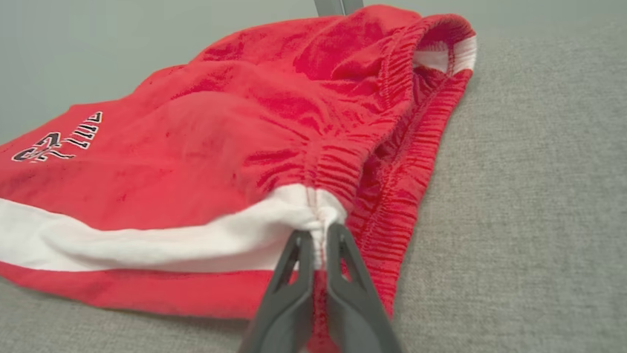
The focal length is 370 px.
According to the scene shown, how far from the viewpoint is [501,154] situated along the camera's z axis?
165mm

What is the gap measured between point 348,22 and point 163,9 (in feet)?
1.74

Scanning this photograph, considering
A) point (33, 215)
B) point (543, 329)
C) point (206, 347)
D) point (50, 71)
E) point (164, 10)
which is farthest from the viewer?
point (50, 71)

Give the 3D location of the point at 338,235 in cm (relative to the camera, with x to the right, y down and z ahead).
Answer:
(0.7, 1.6, 9.7)

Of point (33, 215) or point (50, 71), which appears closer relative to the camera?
point (33, 215)

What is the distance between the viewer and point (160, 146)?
0.637 feet

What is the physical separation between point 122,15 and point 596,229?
0.75 meters

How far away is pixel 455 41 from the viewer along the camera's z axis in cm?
20.6

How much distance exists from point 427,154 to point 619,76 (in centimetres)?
10.9

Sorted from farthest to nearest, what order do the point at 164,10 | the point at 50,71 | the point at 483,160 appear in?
the point at 50,71, the point at 164,10, the point at 483,160

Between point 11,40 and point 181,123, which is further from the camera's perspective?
point 11,40

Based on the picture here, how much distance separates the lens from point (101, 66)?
0.75 metres

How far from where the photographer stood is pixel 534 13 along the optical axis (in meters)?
0.52

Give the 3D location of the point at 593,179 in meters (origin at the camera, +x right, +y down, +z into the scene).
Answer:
(0.108, 0.001, 0.142)

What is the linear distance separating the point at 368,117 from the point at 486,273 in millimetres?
88

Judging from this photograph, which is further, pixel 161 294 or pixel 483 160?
pixel 483 160

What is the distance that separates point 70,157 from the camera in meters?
0.22

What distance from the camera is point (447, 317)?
0.12m

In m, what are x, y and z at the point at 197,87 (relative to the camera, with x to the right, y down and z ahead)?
(-0.069, -0.053, 0.224)

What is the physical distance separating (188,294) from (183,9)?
24.19 inches

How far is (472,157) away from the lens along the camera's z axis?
16.9 cm

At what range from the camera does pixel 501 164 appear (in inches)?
6.34

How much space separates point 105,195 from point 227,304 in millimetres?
100
